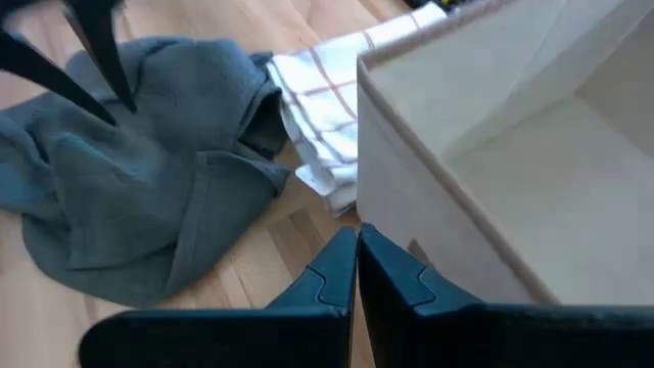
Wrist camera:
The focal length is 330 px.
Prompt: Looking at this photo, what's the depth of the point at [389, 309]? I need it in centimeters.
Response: 7 cm

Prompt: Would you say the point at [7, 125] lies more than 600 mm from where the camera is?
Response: nope

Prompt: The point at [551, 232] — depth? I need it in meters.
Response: 0.31 m

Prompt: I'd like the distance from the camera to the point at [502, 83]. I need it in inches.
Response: 10 in

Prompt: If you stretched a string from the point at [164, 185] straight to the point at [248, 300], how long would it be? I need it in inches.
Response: 5 in

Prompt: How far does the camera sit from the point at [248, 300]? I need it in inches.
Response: 12 in

